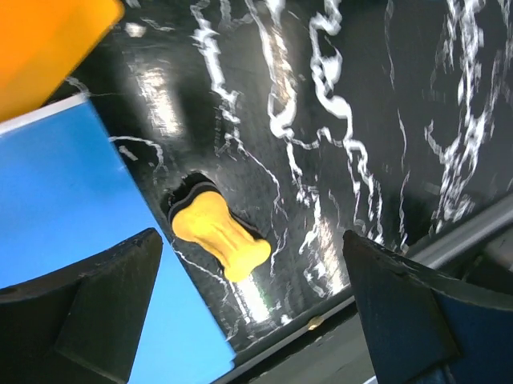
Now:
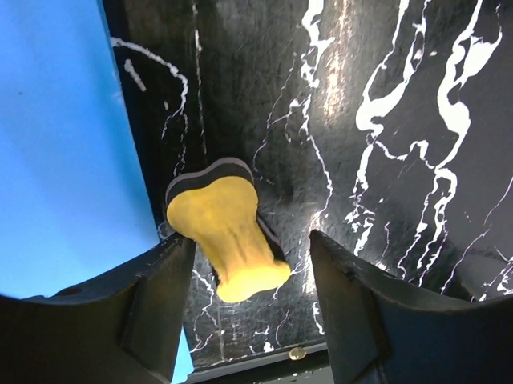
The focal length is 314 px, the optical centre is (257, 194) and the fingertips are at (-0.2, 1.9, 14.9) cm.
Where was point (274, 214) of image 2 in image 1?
[245, 211]
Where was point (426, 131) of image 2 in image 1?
[322, 122]
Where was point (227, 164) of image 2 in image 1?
[199, 187]
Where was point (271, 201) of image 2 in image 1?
[239, 202]
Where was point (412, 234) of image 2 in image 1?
[352, 193]
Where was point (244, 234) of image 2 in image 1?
[226, 228]
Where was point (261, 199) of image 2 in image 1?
[231, 202]
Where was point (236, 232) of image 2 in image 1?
[221, 228]
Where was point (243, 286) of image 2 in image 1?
[241, 266]
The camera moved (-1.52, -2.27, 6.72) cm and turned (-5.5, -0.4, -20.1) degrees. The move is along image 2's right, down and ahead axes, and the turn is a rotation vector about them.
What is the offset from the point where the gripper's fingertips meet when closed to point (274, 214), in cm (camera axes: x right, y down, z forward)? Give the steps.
Same point in image 1: (245, 211)
Lens distortion: small
Corrected for the turn = (245, 211) rotated by (5.5, 0.4, 20.1) degrees = (247, 177)
Shift in y = 177 - 214 = -37 px
Pixels from centre = 177 - 194 = -17 px
Depth = (focal length * move down - pixels from centre * move ahead) / shift = (314 * (-2.27) - (-17) * 6.72) / (-37) = (-712.78 - (-114.24)) / (-37) = -598.54 / (-37) = 16.2 cm
Right of the camera = (x - centre x) * depth / focal length = (274 - 257) * 16.2 / 314 = 0.9 cm
Down from the camera = (y - centre y) * depth / focal length = (214 - 194) * 16.2 / 314 = 1.0 cm
Offset = (right, down, depth) - fingertips = (0.9, 1.0, 16.2) - (-0.2, 1.9, 14.9) = (1.1, -0.9, 1.3) cm
Would the fingertips close on that exact spot? no
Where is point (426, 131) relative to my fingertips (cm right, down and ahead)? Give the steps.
Same point in image 1: (322, 122)
Lens distortion: small
Corrected for the turn = (322, 122) rotated by (5.5, 0.4, 20.1) degrees = (352, 118)
Shift in x = 352 - 426 = -74 px
Pixels from centre = 352 - 257 = 95 px
Depth = (focal length * move right - pixels from centre * move ahead) / shift = (314 * (-1.52) - 95 * 6.72) / (-74) = (-477.28 - 638.4) / (-74) = -1115.68 / (-74) = 15.1 cm
Right of the camera = (x - centre x) * depth / focal length = (426 - 257) * 15.1 / 314 = 8.1 cm
Down from the camera = (y - centre y) * depth / focal length = (131 - 194) * 15.1 / 314 = -3.0 cm
Offset = (right, down, depth) - fingertips = (8.1, -3.0, 15.1) - (-0.2, 1.9, 14.9) = (8.3, -4.9, 0.2) cm
Would the fingertips close on that exact spot? no
